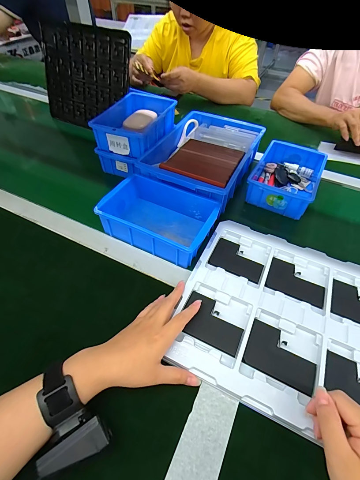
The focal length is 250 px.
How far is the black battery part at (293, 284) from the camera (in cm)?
41.3
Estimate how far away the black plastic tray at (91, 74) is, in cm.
72.6
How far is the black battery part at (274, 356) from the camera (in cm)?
33.7
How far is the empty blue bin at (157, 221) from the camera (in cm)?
47.6
